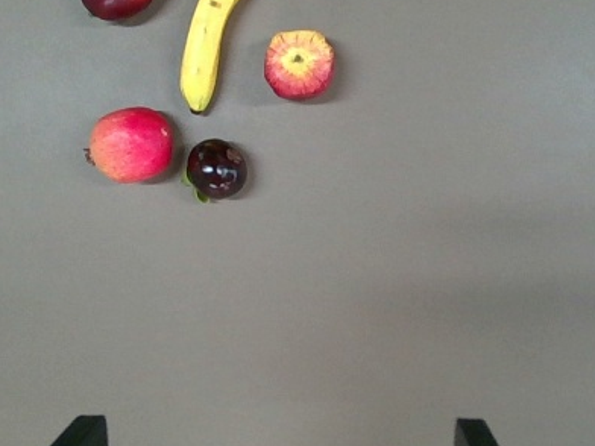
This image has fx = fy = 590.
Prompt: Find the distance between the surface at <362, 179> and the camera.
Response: 0.622 m.

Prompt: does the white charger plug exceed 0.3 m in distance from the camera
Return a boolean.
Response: This photo doesn't show any white charger plug.

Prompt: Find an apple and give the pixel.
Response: <299, 62>

